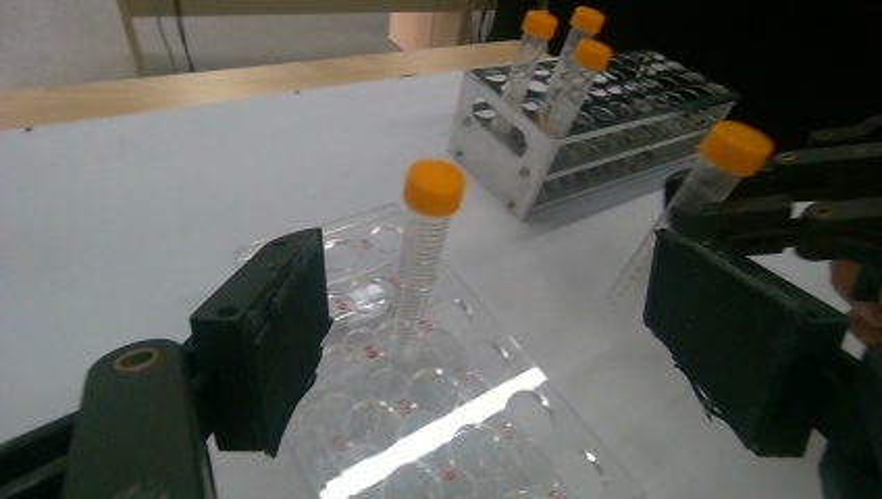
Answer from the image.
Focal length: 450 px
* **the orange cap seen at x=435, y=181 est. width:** 2.0 cm.
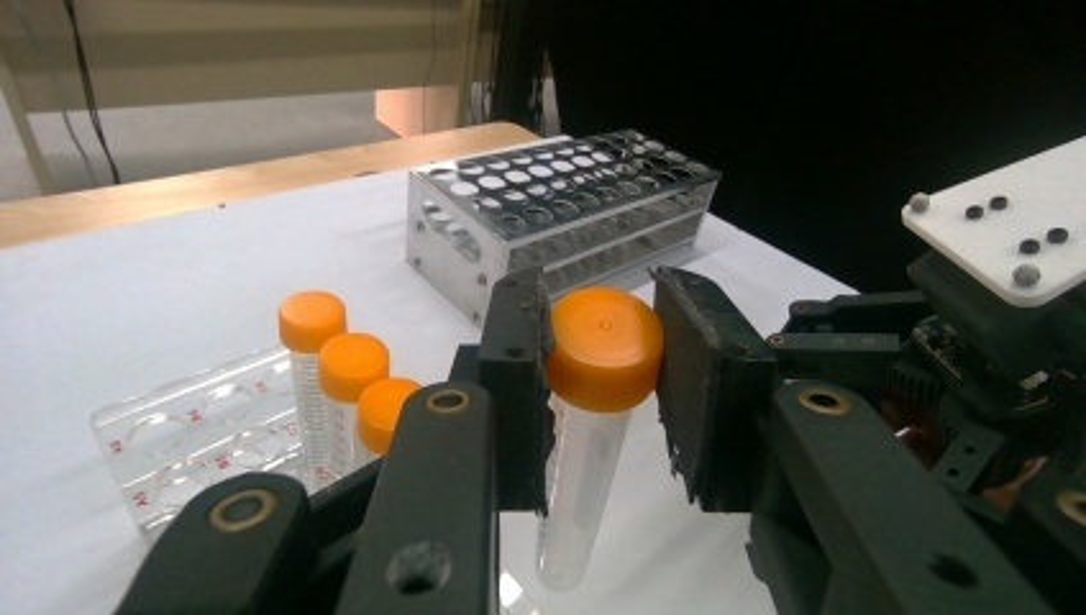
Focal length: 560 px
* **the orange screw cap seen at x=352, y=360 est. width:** 2.0 cm.
